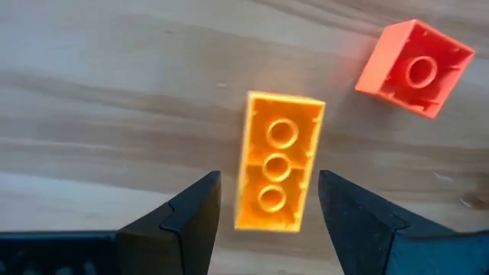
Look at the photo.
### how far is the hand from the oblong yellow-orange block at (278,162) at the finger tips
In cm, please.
1.1 centimetres

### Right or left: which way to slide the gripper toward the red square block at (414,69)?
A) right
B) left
A)

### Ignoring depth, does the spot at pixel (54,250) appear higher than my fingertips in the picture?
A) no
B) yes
A)

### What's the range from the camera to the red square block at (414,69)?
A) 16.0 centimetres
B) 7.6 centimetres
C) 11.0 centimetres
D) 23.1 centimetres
C)

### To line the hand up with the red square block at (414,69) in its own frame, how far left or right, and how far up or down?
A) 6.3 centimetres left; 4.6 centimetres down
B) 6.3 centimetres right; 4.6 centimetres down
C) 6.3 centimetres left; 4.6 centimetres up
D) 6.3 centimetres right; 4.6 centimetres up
D)

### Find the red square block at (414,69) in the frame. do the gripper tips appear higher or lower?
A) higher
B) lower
B)

